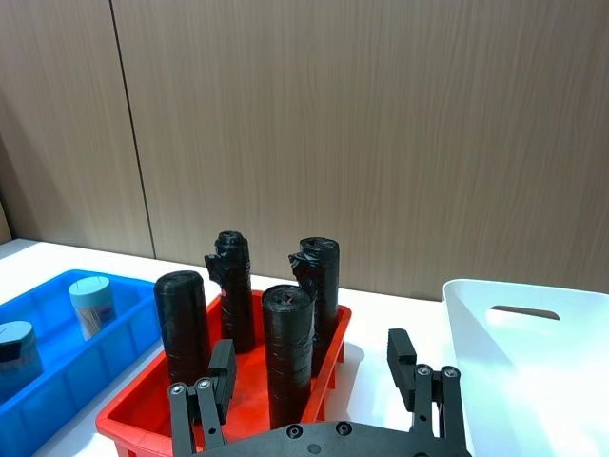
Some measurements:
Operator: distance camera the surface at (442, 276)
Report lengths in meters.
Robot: I'd say 0.598 m.
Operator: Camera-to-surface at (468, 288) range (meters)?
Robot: Depth: 0.439 m.
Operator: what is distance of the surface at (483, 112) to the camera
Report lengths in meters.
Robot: It's about 0.497 m away.
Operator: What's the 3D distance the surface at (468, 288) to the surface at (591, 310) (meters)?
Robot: Just about 0.131 m.
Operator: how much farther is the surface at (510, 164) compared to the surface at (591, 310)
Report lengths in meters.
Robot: Approximately 0.096 m.
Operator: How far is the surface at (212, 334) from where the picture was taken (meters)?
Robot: It's about 0.475 m away.
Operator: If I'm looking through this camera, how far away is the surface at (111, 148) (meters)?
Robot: Estimated at 0.707 m.
